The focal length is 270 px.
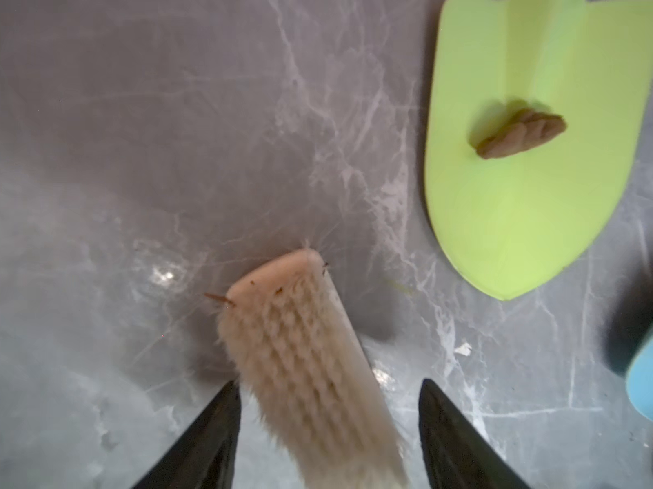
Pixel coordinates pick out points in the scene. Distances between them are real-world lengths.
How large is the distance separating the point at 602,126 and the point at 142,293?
16.5 cm

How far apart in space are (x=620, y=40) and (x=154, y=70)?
0.472ft

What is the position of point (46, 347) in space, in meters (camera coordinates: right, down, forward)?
(-0.091, 0.031, 0.091)

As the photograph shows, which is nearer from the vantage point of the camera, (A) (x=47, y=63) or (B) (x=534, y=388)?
(A) (x=47, y=63)

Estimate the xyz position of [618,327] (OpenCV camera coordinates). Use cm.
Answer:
(13.7, 3.7, 12.6)

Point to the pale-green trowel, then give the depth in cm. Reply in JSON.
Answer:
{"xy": [542, 169], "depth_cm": 9.6}

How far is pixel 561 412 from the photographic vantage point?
0.134 metres

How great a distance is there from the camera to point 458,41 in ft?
0.271

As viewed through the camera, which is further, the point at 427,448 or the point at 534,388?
the point at 534,388

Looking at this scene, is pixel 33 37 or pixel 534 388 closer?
pixel 33 37

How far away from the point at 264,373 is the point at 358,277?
43 mm

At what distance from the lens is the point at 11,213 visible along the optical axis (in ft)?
0.266

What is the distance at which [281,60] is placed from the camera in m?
0.082

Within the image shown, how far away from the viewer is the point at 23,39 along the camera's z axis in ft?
0.237

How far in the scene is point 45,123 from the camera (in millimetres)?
77

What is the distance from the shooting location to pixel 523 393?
12.7 centimetres

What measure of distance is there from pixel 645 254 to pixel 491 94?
10.6cm

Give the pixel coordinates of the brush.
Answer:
(300, 338)

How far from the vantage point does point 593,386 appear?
13.3 cm
